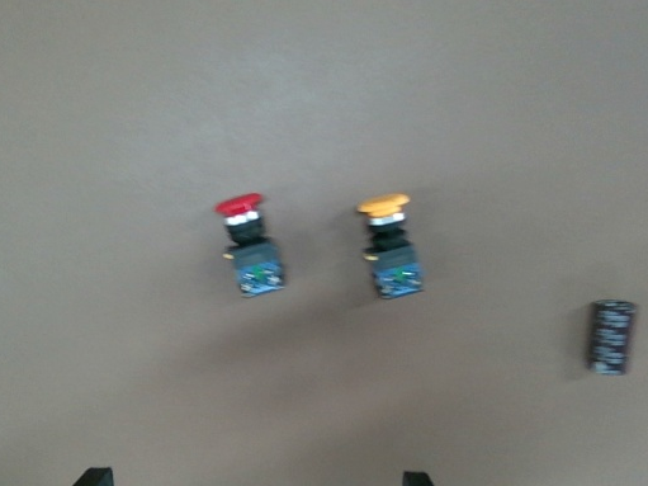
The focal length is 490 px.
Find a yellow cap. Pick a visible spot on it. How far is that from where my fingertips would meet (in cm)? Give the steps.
Where the fingertips would meet: at (262, 484), depth: about 16.4 cm
Yellow cap: at (381, 207), depth: about 38.4 cm
Forward = object depth - fingertip depth = 38.4 - 16.4 = 22.0 cm
Right of the fingertips: about 7.8 cm
Down from the fingertips: about -13.6 cm
Straight-line distance = sqrt(forward^2 + right^2 + down^2) = sqrt(22.0^2 + 7.8^2 + (-13.6)^2) = 27.0 cm
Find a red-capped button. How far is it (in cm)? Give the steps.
Location: (242, 204)
Opposite edges: (218, 211), (261, 199)
Size in the image = sqrt((261 - 218)^2 + (211 - 199)^2) = 45 px
Real size: about 3.5 cm
Depth = focal length * real size / size in the image = 490 * 3.5 / 45 = 38.1 cm
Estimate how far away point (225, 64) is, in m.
0.378
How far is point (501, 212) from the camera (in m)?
0.411
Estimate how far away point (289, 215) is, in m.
0.408
